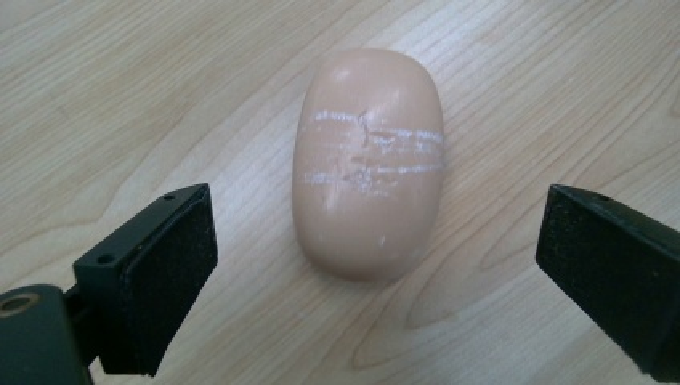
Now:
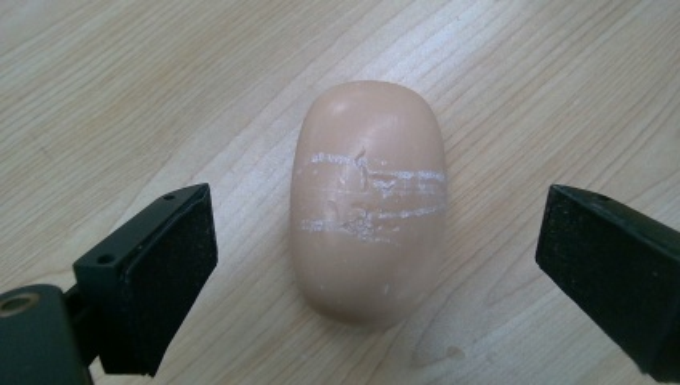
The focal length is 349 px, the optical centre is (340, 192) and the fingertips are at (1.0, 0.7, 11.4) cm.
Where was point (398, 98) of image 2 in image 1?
[400, 64]
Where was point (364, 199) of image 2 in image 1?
[364, 154]
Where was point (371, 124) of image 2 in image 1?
[373, 86]
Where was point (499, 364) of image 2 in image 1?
[491, 328]
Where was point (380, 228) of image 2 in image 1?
[379, 182]
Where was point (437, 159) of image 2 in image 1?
[435, 121]
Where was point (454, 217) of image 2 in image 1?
[451, 184]
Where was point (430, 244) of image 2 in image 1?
[426, 200]
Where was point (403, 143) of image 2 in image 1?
[403, 104]
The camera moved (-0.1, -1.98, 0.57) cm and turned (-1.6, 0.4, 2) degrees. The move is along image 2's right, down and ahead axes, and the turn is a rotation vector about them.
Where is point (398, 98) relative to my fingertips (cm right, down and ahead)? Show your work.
In image 1: (400, 64)
Lens distortion: small
With the camera's turn undone = (400, 64) rotated by (1.6, -0.4, -2) degrees = (393, 51)
Parallax in y = 51 − 98 = -47 px
Pixels from centre = 51 − 192 = -141 px
Depth = (focal length × move down − pixels from centre × move ahead) ÷ parallax = (349 × (-1.98) − (-141) × 0.57) ÷ (-47) = (-691.02 − (-80.37)) ÷ (-47) = -610.65 ÷ (-47) = 13.0 cm
Right of the camera = (x − centre x) × depth ÷ focal length = (398 − 340) × 13.0 ÷ 349 = 2.2 cm
Down from the camera = (y − centre y) × depth ÷ focal length = (98 − 192) × 13.0 ÷ 349 = -3.5 cm
Offset = (right, down, depth) − fingertips = (2.2, -3.5, 13.0) − (1.0, 0.7, 11.4) = (1.2, -4.2, 1.6) cm
Between the fingers? no
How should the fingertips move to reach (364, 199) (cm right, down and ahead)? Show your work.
In image 1: (364, 154)
Lens distortion: small
With the camera's turn undone = (364, 154) rotated by (1.6, -0.4, -2) degrees = (360, 143)
Parallax in y = 143 − 199 = -56 px
Pixels from centre = 143 − 192 = -49 px
Depth = (focal length × move down − pixels from centre × move ahead) ÷ parallax = (349 × (-1.98) − (-49) × 0.57) ÷ (-56) = (-691.02 − (-27.93)) ÷ (-56) = -663.09 ÷ (-56) = 11.8 cm
Right of the camera = (x − centre x) × depth ÷ focal length = (364 − 340) × 11.8 ÷ 349 = 0.8 cm
Down from the camera = (y − centre y) × depth ÷ focal length = (199 − 192) × 11.8 ÷ 349 = 0.2 cm
Offset = (right, down, depth) − fingertips = (0.8, 0.2, 11.8) − (1.0, 0.7, 11.4) = (-0.2, -0.5, 0.4) cm
Between the fingers? maybe
